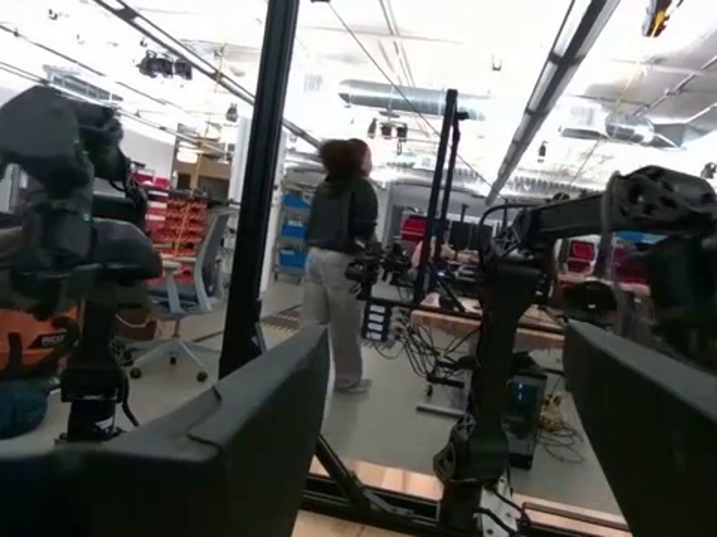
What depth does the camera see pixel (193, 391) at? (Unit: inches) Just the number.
117.6
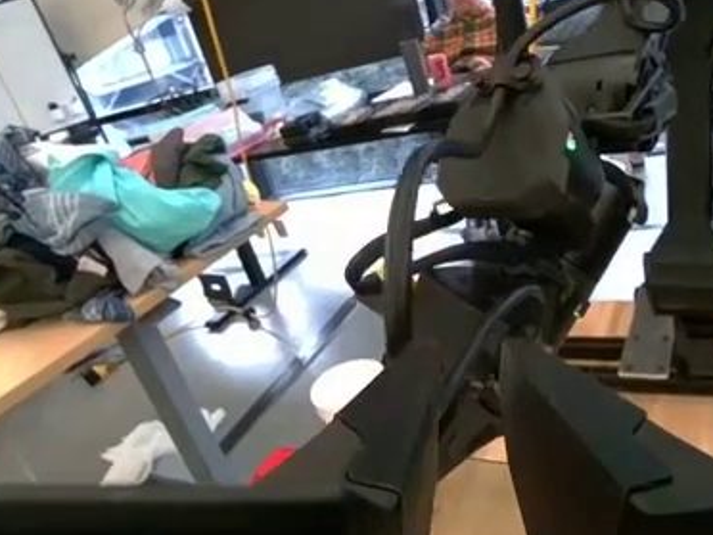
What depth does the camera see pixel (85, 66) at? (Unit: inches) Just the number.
174.1
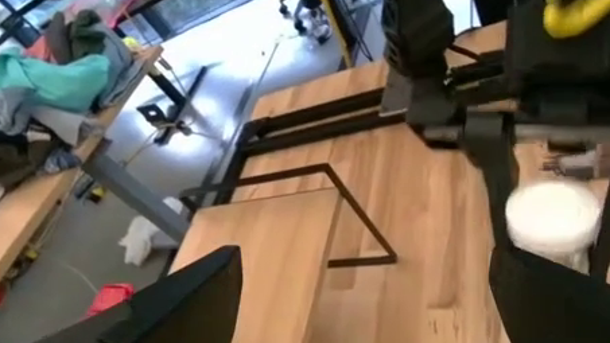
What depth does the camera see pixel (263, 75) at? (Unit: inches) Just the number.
116.6
